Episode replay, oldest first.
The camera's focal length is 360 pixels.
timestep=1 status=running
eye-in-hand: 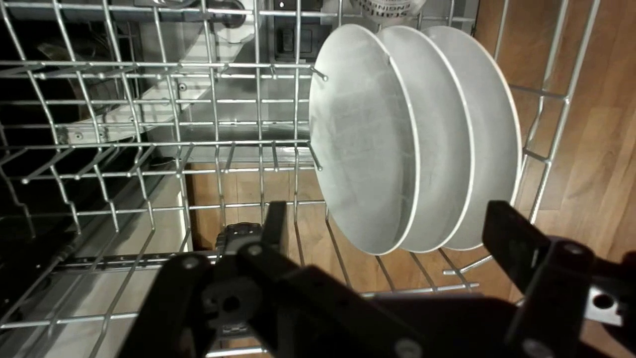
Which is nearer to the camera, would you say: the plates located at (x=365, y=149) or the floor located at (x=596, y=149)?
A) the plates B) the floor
A

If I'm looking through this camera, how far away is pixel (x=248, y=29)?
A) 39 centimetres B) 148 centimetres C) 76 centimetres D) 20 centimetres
A

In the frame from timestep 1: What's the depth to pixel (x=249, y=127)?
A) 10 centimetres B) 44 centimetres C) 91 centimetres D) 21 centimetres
B

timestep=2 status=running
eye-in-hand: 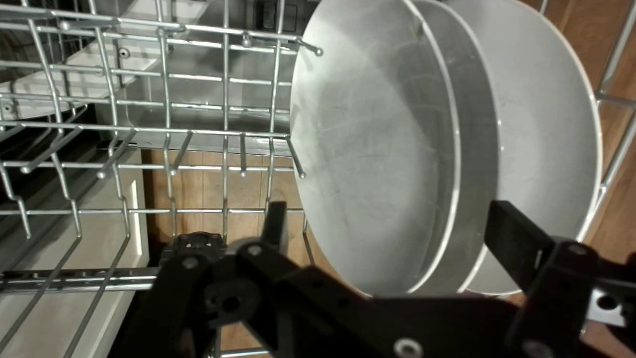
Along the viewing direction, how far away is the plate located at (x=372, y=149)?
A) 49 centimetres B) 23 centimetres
B

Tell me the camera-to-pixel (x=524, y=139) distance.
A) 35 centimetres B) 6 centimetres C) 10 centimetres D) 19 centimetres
D

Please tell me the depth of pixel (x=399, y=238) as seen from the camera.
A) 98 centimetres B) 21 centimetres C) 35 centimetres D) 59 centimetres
B

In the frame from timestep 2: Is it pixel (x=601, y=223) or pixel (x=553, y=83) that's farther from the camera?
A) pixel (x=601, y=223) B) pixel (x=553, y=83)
A

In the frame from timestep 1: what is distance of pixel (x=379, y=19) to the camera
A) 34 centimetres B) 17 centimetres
A

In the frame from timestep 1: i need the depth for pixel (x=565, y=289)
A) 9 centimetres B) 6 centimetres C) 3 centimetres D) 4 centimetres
A

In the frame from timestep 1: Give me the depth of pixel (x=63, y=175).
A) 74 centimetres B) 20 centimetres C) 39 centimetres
C

